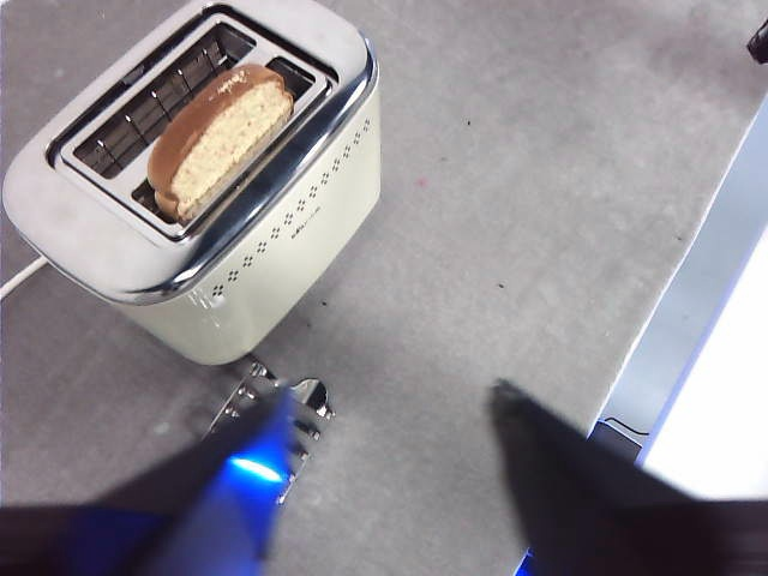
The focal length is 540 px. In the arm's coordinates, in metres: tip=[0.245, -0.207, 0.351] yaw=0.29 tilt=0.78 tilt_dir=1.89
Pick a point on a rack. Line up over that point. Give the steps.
Rack: at (301, 402)
Going straight down, the gripper lands at: (407, 495)
Error right in the image ~ -0.089 m
Error up in the image ~ 0.073 m
Image right, in the arm's axes = (cos(yaw), sin(yaw)) = (cos(0.29), sin(0.29)) = (0.958, 0.286)
Image up, in the arm's axes = (-sin(yaw), cos(yaw)) = (-0.286, 0.958)
Move = error right * image right + error up * image up = -0.089 * (0.958, 0.286) + 0.073 * (-0.286, 0.958) = (-0.106, 0.044) m
Goal = tip + move = (0.245, -0.207) + (-0.106, 0.044) = (0.139, -0.163) m
Distance to move = sqrt((-0.106)**2 + 0.044**2) = 0.115 m
Lined up before moving (within 0.02 m)? 0.115 >= 0.02, so no
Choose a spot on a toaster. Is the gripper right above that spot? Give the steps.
Toaster: at (253, 270)
Going straight down, the gripper lands at: (407, 495)
Error right in the image ~ -0.101 m
Error up in the image ~ 0.136 m
Image right, in the arm's axes = (cos(yaw), sin(yaw)) = (cos(0.29), sin(0.29)) = (0.958, 0.286)
Image up, in the arm's axes = (-sin(yaw), cos(yaw)) = (-0.286, 0.958)
Move = error right * image right + error up * image up = -0.101 * (0.958, 0.286) + 0.136 * (-0.286, 0.958) = (-0.136, 0.101) m
Goal = tip + move = (0.245, -0.207) + (-0.136, 0.101) = (0.109, -0.106) m
Distance to move = sqrt((-0.136)**2 + 0.101**2) = 0.169 m
Lined up (within 0.02 m)? 0.169 >= 0.02, so no
